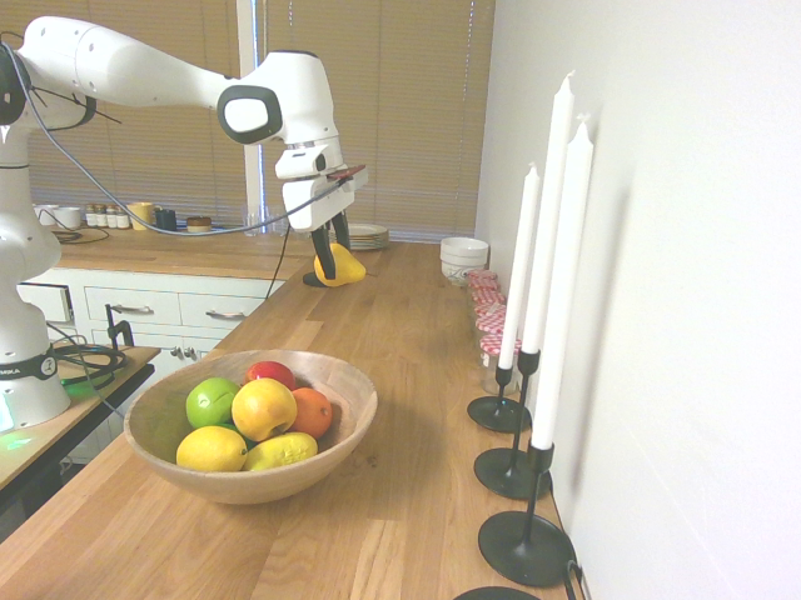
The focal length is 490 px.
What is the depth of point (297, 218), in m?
0.720
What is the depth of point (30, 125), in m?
0.808
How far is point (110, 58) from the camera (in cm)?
72.9
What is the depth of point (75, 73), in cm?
74.5
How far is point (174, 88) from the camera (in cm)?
81.2
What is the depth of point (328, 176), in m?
0.767
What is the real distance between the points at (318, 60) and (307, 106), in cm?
7.0
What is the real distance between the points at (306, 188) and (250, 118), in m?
0.135
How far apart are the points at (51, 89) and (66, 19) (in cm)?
11.1
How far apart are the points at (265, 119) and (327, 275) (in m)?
0.256
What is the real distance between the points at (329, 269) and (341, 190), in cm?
13.6
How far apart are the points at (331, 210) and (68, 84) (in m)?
0.453
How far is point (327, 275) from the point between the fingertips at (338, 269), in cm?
3.8
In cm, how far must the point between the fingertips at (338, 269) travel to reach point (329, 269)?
4.2
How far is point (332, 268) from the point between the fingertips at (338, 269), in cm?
4.3
